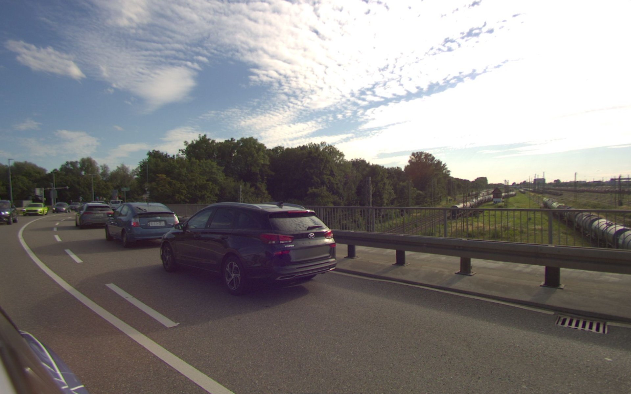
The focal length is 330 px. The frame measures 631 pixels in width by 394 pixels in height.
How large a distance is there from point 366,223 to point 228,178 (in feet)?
207

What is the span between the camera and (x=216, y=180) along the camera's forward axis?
211 ft

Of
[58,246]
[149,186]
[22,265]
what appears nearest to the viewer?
[22,265]

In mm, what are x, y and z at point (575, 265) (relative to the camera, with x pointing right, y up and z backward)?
(3803, -972, -4706)

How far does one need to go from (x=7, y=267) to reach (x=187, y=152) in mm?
76469

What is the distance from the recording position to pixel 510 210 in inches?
312

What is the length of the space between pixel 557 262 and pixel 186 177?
63.0 meters

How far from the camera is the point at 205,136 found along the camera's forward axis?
7905 cm

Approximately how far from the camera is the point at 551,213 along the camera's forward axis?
289 inches

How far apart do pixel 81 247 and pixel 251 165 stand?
67.6 m

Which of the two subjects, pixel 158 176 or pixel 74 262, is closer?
pixel 74 262

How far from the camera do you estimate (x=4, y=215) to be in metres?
22.7

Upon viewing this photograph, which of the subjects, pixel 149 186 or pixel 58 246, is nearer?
pixel 58 246

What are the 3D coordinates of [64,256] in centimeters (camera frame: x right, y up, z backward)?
(-696, -167, -927)

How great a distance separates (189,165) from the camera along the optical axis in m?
66.0

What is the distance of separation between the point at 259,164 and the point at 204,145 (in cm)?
1400

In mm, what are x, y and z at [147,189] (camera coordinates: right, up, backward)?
(-31728, 1271, -63681)

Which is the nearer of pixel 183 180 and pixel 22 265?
pixel 22 265

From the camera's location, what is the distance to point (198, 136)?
7930 centimetres

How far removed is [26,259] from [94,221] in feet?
34.7

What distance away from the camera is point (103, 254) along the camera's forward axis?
9.66 metres

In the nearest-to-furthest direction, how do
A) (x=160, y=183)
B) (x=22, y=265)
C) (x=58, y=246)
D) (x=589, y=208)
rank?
(x=589, y=208) → (x=22, y=265) → (x=58, y=246) → (x=160, y=183)

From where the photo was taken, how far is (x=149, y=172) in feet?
207
